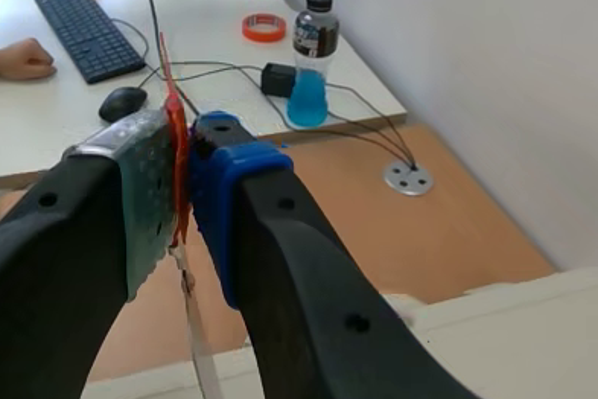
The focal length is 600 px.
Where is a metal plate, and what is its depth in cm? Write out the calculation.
Position in the image: (403, 180)
Opposite edges: (384, 173), (431, 185)
Size in the image = √((431 − 384)² + (185 − 173)²) = 49 px
Real size ≈ 7.1 cm
Depth = focal length × real size / size in the image = 600 × 7.1 / 49 = 86.9 cm
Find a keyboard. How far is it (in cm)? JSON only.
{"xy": [89, 35], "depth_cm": 117.2}
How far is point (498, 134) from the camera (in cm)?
84.9
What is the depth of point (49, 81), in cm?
106.6
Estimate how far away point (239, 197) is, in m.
0.10
